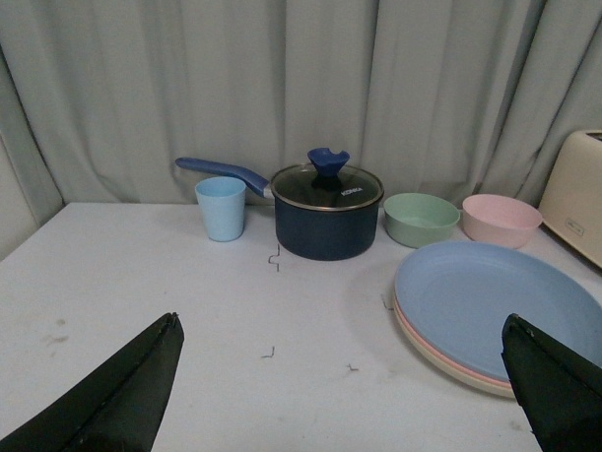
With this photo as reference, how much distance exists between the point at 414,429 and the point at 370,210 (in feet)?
0.95

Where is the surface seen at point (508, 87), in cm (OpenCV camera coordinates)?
(32.2, -21.5, 61.0)

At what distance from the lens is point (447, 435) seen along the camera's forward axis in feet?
1.12

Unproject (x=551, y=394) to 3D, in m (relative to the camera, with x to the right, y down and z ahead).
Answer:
(0.053, 0.036, 0.082)

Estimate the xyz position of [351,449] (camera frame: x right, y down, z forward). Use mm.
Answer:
(43, 192, 331)

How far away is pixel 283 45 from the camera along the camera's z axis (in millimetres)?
567

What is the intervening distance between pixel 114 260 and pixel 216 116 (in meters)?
0.27

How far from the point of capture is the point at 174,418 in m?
0.35

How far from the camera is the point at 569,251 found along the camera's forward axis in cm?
61.4

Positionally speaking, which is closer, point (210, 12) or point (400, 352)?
point (400, 352)

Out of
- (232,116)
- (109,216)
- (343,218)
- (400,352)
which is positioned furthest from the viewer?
(109,216)

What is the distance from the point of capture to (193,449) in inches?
12.94

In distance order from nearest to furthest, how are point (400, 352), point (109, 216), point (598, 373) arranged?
1. point (598, 373)
2. point (400, 352)
3. point (109, 216)

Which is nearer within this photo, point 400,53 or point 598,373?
point 598,373

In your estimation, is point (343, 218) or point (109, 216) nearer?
point (343, 218)

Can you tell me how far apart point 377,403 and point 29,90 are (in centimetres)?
64.8

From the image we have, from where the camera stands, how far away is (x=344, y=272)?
0.55 metres

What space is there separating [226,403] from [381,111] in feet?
1.51

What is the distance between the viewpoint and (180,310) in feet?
1.57

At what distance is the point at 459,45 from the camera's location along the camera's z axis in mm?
570

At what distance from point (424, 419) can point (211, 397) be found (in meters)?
0.20

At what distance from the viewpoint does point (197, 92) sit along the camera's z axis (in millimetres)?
593

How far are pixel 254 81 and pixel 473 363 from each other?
1.545 ft
